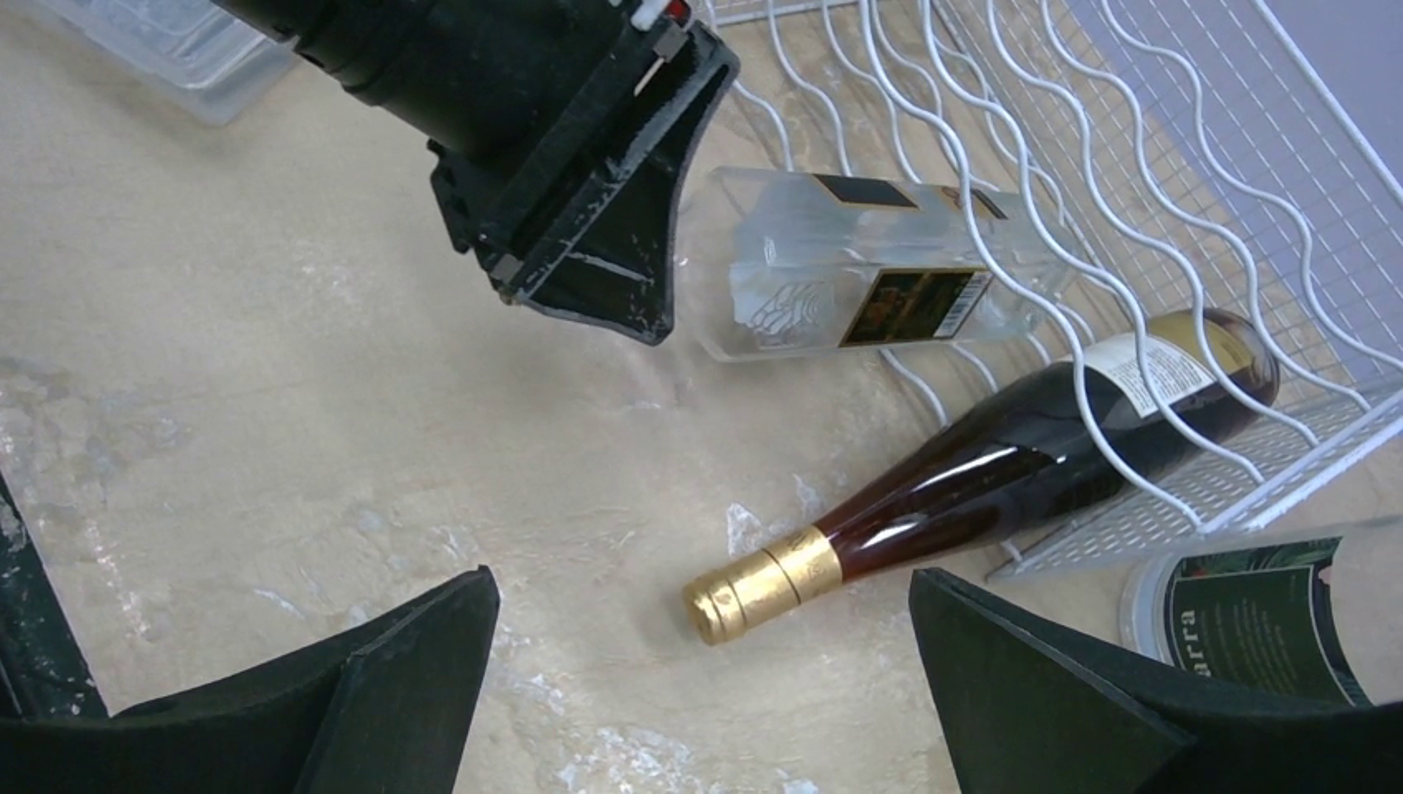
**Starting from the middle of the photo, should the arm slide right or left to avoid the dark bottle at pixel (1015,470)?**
left

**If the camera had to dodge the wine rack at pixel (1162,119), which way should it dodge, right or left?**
left

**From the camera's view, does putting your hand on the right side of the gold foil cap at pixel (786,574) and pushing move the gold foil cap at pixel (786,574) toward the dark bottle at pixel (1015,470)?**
no

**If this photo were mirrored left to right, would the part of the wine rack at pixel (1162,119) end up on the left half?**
yes

